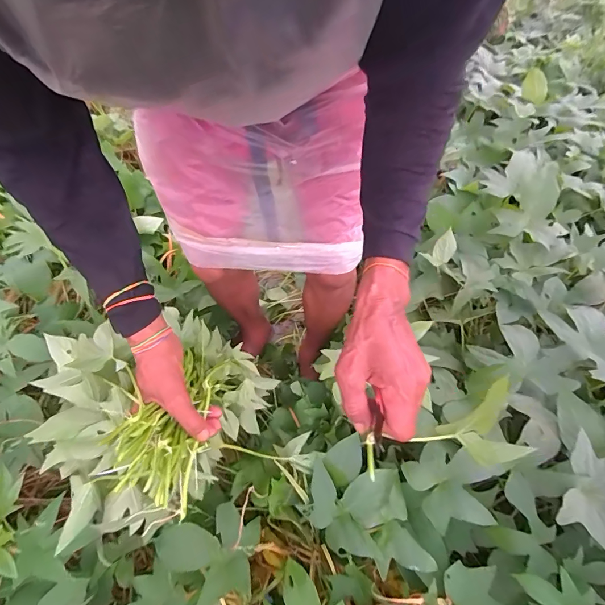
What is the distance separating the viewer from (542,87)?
3.137ft

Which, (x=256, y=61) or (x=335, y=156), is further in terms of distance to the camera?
(x=335, y=156)

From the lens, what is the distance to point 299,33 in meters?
0.240

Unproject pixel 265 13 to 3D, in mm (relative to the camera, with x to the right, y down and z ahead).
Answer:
(-23, -174, 224)

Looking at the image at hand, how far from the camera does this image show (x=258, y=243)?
0.577m

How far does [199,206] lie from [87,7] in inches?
14.39

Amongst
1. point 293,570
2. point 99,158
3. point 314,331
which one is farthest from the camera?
point 314,331

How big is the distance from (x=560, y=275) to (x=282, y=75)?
0.709 metres

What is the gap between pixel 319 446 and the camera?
65.4cm

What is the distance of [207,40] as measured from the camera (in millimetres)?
239

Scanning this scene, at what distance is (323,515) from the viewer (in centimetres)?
54.0

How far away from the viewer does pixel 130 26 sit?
0.726 feet

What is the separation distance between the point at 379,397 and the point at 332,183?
1.045 feet

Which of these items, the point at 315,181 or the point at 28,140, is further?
the point at 315,181

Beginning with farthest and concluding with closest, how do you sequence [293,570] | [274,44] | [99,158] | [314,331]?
1. [314,331]
2. [293,570]
3. [99,158]
4. [274,44]

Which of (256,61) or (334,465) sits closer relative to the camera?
(256,61)

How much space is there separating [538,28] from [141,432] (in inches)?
75.37

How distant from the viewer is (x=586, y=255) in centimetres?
71.5

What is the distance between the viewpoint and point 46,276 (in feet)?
2.570

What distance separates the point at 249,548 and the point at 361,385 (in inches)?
12.23

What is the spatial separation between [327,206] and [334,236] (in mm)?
49

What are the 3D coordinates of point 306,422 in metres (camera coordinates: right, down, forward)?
(0.007, 0.220, 0.680)

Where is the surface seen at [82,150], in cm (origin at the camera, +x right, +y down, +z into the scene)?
(-22.1, -15.3, 37.3)
